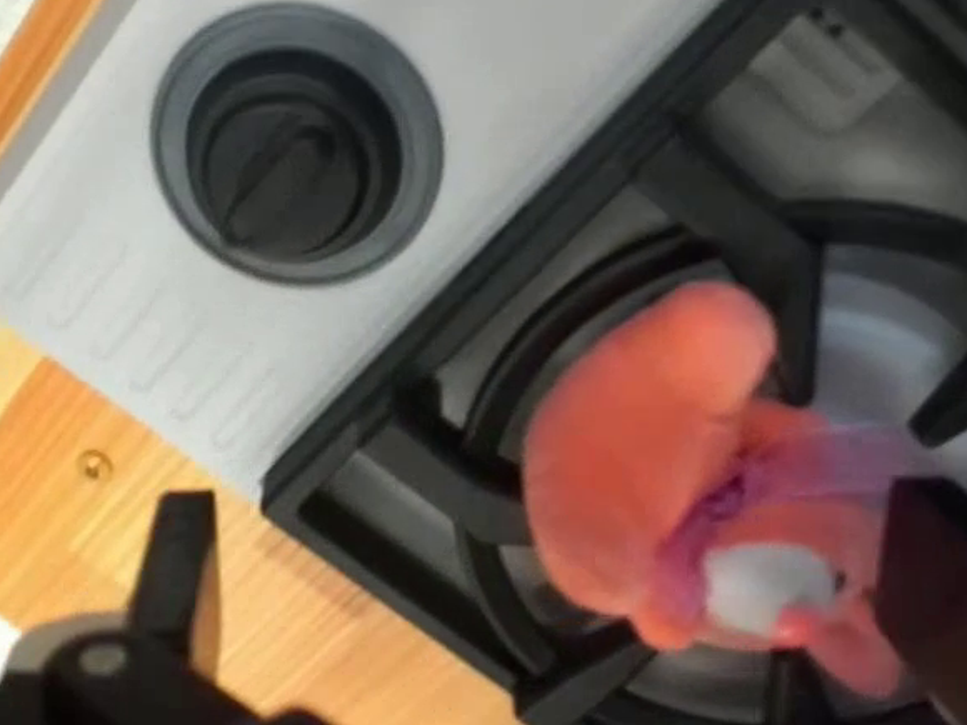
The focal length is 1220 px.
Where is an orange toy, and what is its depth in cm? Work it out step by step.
Pixel: (699, 489)
Edge pixels: (694, 642), (767, 314)
Size in pixels = sqrt((767 - 694)^2 + (642 - 314)^2) = 336 px
Real size: about 5.0 cm
Distance = focal length * real size / size in pixels = 1220 * 5.0 / 336 = 18.2 cm
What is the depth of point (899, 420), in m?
0.191
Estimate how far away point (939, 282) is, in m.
0.183
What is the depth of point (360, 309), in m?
0.210
